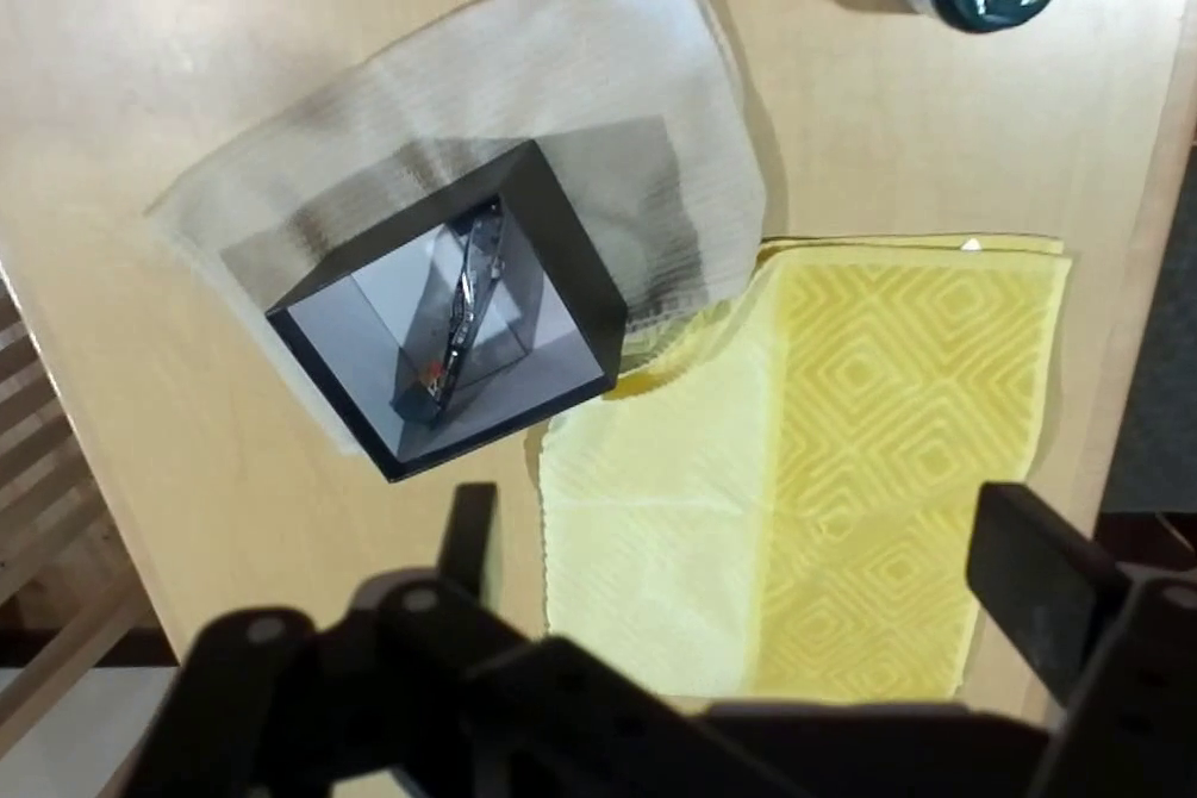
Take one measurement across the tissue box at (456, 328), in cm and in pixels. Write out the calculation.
True size ~ 14.8 cm
Endpoints: (393, 214), (513, 431)
Size in the image = sqrt((513 - 393)**2 + (431 - 214)**2) = 248 px
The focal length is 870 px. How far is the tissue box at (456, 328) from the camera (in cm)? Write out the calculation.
Depth = focal length * true size / size in the image = 870 * 14.8 / 248 = 51.9 cm
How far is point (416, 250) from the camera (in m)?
0.55
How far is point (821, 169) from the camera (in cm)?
50.8
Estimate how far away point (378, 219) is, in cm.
54.4
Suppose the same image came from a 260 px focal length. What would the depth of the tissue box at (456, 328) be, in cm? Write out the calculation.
Depth = focal length * true size / size in the image = 260 * 14.8 / 248 = 15.5 cm
